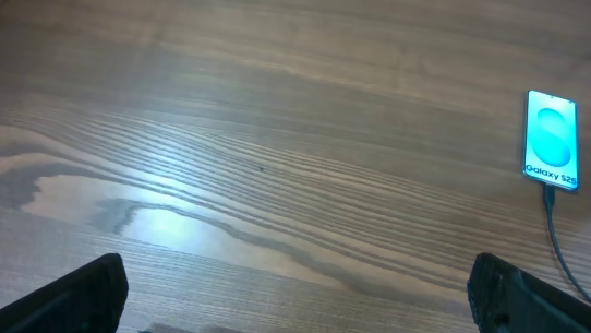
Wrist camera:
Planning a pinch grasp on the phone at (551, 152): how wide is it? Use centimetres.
around 7.2 centimetres
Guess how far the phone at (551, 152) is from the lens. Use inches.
around 18.7 inches
